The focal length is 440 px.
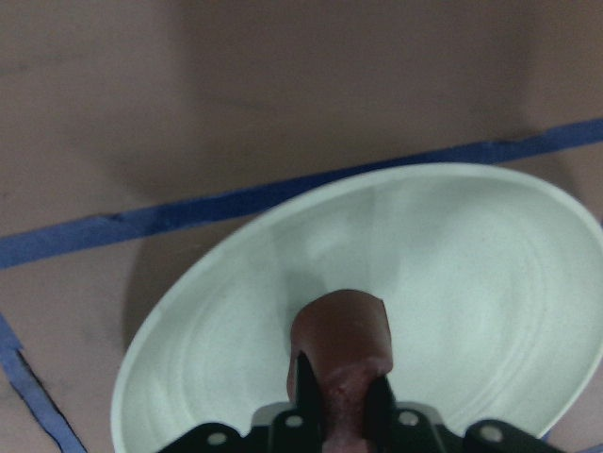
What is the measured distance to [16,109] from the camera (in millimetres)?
113

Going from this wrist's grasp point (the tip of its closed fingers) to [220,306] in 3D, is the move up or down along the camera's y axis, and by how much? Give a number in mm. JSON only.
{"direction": "up", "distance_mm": 30}

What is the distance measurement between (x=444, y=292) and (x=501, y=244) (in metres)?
0.029

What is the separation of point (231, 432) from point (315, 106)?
9.2cm

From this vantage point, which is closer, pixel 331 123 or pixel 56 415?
pixel 331 123

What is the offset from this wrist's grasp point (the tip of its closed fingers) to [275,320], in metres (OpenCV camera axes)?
(-0.023, -0.023, 0.003)

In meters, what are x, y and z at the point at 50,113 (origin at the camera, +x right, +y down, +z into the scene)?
(-0.067, -0.030, 0.115)

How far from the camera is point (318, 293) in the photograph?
16.0cm

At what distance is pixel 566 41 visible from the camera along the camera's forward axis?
13.7 centimetres

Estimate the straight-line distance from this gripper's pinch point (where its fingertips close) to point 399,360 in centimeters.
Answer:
4.6

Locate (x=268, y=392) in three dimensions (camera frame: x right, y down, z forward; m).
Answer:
(-0.015, 0.069, 0.185)

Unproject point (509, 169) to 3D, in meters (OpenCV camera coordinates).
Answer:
(0.074, -0.021, 0.158)

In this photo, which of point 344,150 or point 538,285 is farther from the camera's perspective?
point 538,285

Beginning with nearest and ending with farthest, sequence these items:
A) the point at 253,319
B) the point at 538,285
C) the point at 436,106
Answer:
the point at 436,106, the point at 253,319, the point at 538,285

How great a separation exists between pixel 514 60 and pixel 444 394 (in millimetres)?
154

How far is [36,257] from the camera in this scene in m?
0.135

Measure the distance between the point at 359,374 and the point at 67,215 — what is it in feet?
0.324

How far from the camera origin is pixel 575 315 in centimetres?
18.5

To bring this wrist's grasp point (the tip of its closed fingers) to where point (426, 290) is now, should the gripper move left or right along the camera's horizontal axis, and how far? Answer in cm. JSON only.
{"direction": "right", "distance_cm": 3.7}

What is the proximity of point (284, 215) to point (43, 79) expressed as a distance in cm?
7.0

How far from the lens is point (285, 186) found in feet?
0.461

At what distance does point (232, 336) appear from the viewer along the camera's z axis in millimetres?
163

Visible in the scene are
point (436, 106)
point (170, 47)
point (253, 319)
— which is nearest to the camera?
point (170, 47)

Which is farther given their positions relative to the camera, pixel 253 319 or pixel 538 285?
pixel 538 285

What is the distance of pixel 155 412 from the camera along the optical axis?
16.1 cm

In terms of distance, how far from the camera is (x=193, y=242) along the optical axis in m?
0.143

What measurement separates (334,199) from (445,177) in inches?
1.33
